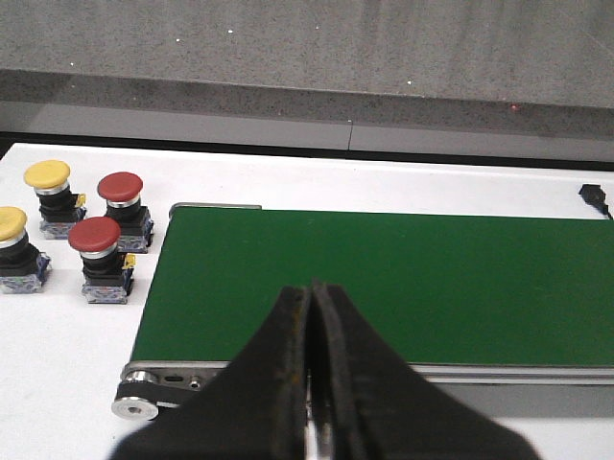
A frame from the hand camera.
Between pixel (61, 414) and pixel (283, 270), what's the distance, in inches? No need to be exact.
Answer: 7
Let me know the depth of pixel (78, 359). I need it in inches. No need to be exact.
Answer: 15
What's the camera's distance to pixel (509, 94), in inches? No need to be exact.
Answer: 22
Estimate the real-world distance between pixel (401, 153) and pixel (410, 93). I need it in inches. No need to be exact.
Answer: 4
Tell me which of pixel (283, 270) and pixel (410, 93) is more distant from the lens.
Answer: pixel (410, 93)
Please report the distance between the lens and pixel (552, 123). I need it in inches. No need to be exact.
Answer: 22
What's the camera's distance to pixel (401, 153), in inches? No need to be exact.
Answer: 24
